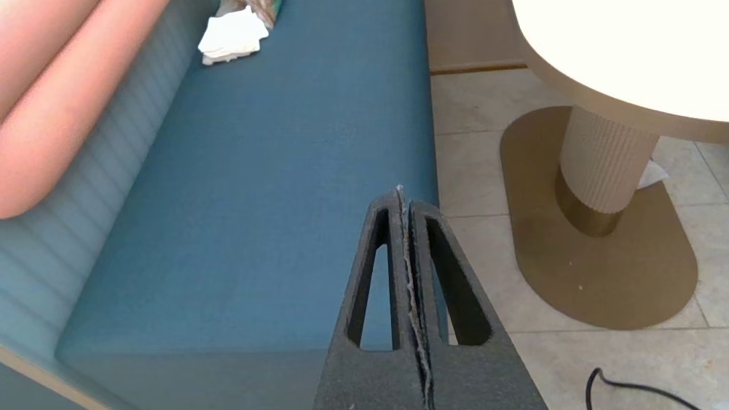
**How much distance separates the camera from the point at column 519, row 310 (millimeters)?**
1027 millimetres

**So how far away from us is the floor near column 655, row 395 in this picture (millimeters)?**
890 millimetres

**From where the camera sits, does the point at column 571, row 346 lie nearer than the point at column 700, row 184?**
Yes

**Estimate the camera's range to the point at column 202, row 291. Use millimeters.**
621 millimetres

